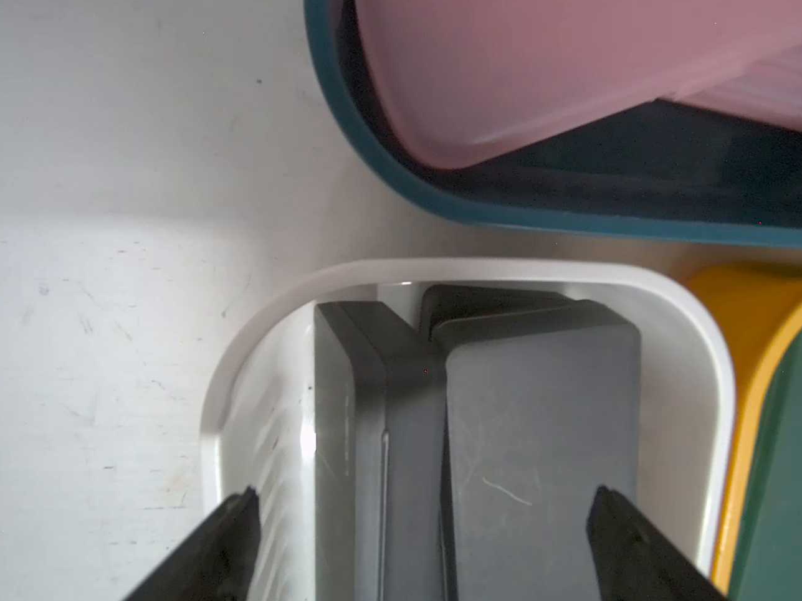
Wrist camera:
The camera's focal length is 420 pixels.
Query: Scanning sideways across the image, starting from which edge, right or left, would the yellow tub at (763, 301) turn up later?
Result: left
Query: Where would the yellow tub at (763, 301) land, bottom or top, once the image is given a quarter-turn clockwise?
Result: bottom
